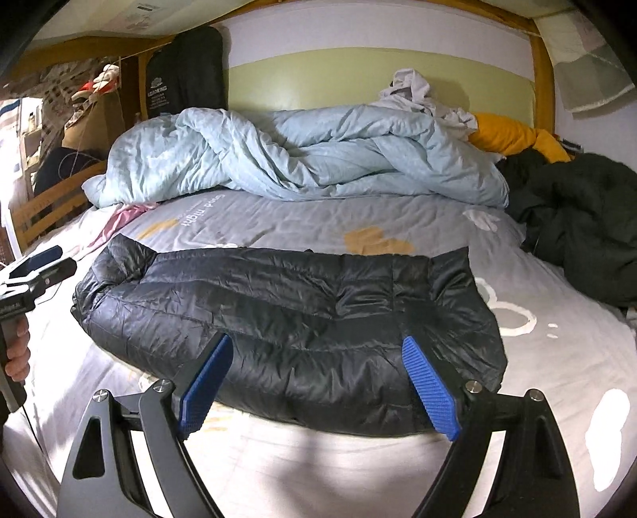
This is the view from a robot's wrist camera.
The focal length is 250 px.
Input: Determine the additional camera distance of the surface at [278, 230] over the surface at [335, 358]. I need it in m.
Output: 0.347 m
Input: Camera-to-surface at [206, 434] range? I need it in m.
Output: 0.169 m
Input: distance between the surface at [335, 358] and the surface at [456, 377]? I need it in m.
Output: 0.111 m
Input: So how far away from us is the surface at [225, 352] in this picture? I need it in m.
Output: 0.102 m
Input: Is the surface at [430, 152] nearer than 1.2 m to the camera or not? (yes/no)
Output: yes
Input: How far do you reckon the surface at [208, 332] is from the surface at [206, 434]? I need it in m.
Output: 0.098 m
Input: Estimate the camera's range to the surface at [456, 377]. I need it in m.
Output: 0.074 m
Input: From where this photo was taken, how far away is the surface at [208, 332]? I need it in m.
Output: 0.197 m
